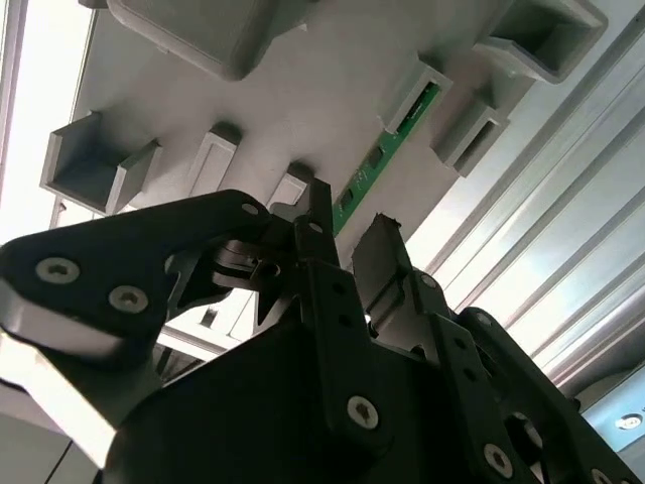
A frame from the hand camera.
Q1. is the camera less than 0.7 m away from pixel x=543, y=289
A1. Yes

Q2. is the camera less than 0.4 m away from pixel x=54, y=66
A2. Yes

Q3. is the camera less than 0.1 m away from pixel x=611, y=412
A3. No

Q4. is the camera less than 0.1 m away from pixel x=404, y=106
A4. No

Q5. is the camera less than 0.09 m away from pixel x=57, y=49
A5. No

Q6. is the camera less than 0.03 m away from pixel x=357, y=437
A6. No

